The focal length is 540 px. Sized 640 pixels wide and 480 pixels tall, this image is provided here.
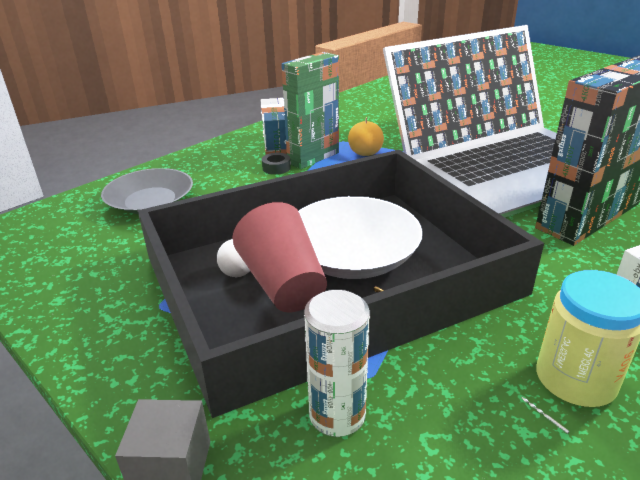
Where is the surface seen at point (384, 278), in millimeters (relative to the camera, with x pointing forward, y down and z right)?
(685, 49, 82)

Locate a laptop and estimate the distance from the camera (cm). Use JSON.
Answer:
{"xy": [474, 114], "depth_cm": 100.2}

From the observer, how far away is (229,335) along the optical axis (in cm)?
60.3

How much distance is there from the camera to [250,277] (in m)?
0.693

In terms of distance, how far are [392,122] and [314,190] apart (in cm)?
42.3

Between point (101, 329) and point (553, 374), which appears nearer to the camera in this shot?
point (553, 374)

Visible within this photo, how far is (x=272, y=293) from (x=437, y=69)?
0.598 m

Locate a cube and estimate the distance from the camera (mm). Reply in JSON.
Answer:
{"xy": [164, 441], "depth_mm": 428}

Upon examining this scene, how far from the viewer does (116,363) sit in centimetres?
57.6

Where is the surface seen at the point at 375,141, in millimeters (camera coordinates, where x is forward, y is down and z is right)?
(967, -176, 99)

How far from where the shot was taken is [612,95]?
24.82 inches

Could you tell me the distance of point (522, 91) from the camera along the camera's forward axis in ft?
3.425

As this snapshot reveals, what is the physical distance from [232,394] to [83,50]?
2.942 meters

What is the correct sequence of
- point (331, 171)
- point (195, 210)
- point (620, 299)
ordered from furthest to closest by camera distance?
point (331, 171) → point (195, 210) → point (620, 299)

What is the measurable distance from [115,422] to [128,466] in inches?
3.84

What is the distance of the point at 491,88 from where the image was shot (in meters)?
1.014

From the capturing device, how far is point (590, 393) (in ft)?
1.636

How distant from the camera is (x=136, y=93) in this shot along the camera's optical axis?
3.148 m

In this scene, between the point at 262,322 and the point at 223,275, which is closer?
the point at 262,322
